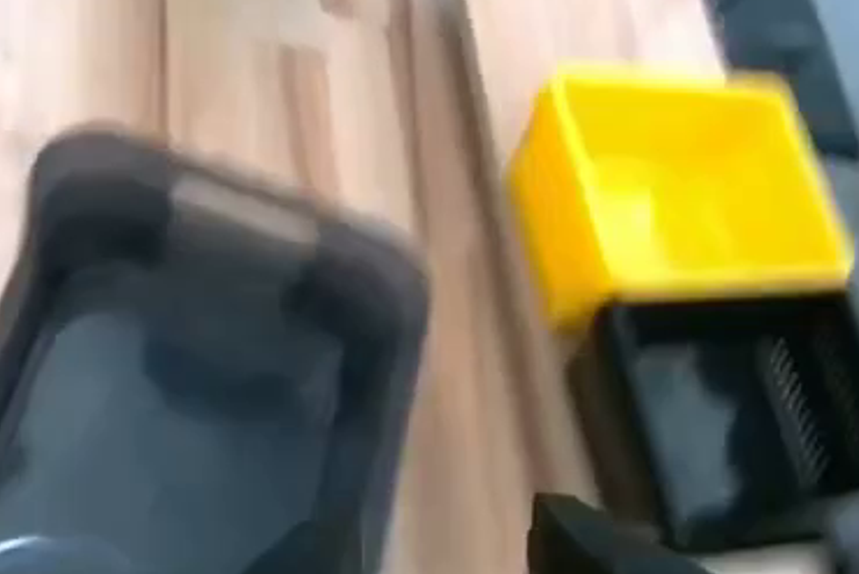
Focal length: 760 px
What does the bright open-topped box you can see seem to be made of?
Smooth, rigid plastic
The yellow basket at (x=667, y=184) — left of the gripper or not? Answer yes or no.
no
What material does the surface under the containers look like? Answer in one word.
Wood
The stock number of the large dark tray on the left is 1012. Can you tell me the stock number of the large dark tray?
The large dark tray's stock number is 1012.
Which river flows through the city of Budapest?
The Danube flows through Budapest.
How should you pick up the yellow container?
I should grip one of its upright walls gently near the rim and lift it straight up, keeping it level.
